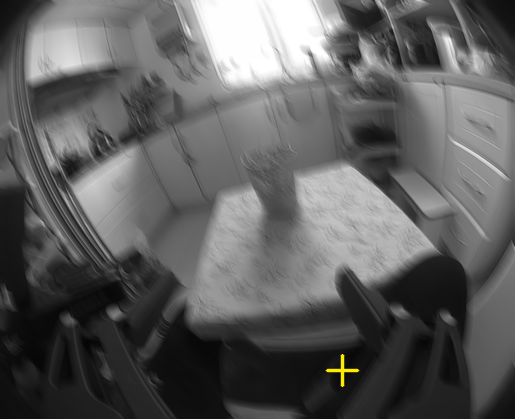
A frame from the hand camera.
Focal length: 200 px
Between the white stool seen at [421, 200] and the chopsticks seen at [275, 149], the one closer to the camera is the chopsticks.
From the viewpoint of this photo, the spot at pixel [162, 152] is 141.7 centimeters away.
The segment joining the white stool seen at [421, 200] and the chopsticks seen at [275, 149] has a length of 63.9 centimeters.
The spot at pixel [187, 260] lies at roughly 117.3 centimeters from the camera.
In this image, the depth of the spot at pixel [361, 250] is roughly 34.4 centimeters.
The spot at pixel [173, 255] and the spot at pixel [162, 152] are 82.8 centimeters apart.
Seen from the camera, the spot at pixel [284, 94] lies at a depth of 99.3 centimeters.
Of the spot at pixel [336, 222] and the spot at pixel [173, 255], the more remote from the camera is the spot at pixel [173, 255].
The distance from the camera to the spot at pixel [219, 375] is 28.1 centimeters.
